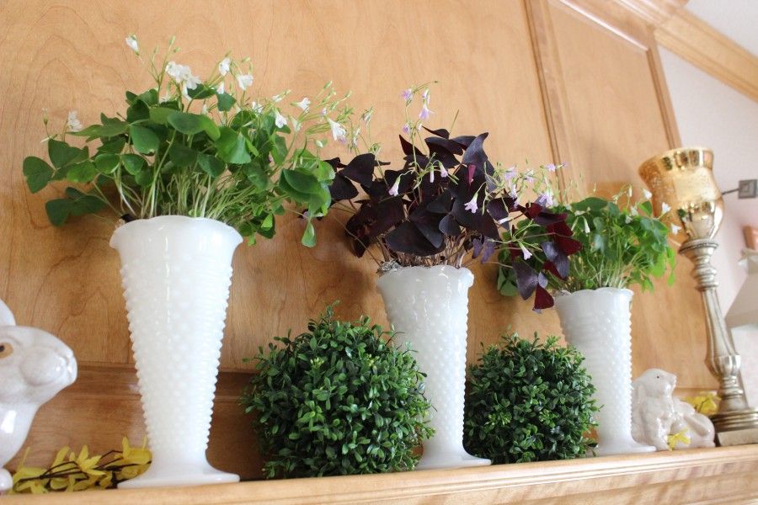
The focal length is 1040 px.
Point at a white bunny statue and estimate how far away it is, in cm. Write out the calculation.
Location: (665, 414)
Edges: (632, 383), (712, 446)
Apparent span = √((712 - 632)² + (446 - 383)²) = 102 px
Real span ≈ 12.7 cm
Distance from the camera = focal length · real span / apparent span = 1040 · 12.7 / 102 = 129.5 cm
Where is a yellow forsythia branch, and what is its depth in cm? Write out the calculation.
Location: (82, 470)
Edges: (13, 482), (152, 457)
Apparent span = √((152 - 13)² + (482 - 457)²) = 141 px
Real span ≈ 12.2 cm
Distance from the camera = focal length · real span / apparent span = 1040 · 12.2 / 141 = 90.0 cm
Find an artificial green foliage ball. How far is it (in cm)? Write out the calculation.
Location: (338, 402)
Edges: (242, 401), (429, 404)
Apparent span = √((429 - 242)² + (404 - 401)²) = 187 px
Real span ≈ 16.8 cm
Distance from the camera = focal length · real span / apparent span = 1040 · 16.8 / 187 = 93.4 cm
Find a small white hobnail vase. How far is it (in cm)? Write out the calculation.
Location: (176, 337)
Edges: (173, 215), (178, 483)
Apparent span = √((178 - 173)² + (483 - 215)²) = 268 px
Real span ≈ 22.9 cm
Distance from the camera = focal length · real span / apparent span = 1040 · 22.9 / 268 = 88.9 cm
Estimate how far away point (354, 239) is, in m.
1.197
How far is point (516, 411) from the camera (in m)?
1.083
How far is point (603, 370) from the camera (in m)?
1.222
